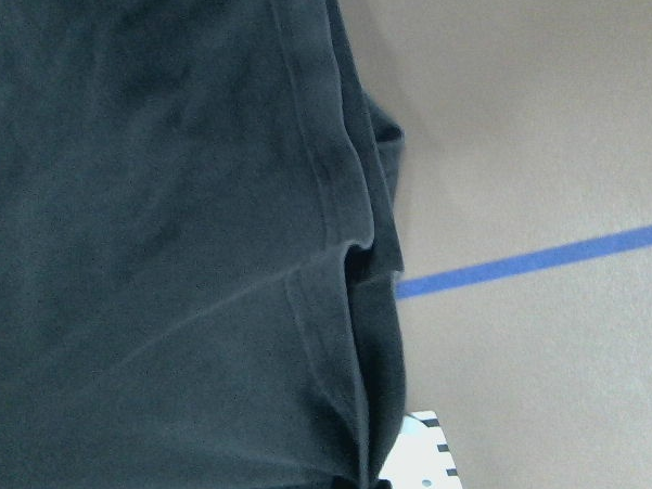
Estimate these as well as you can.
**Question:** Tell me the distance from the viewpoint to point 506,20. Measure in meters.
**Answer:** 0.204 meters

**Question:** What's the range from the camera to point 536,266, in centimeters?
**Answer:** 24.3 centimeters

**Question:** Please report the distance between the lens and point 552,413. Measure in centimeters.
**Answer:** 27.4 centimeters

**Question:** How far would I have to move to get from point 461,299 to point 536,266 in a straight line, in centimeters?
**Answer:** 3.9 centimeters

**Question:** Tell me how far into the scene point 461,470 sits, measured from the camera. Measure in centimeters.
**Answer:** 30.3 centimeters

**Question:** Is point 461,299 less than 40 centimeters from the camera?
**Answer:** Yes

